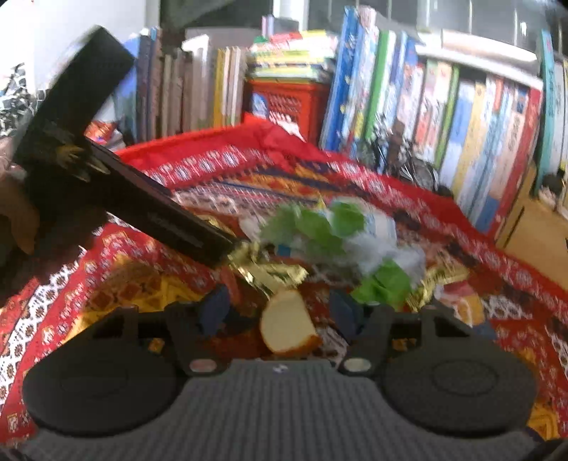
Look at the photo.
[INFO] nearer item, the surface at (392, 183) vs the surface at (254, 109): surface at (392, 183)
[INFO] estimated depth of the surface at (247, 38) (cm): 64.7
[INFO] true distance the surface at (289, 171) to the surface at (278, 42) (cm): 31.9
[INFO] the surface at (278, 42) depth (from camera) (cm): 47.3
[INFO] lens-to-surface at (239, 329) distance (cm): 18.0
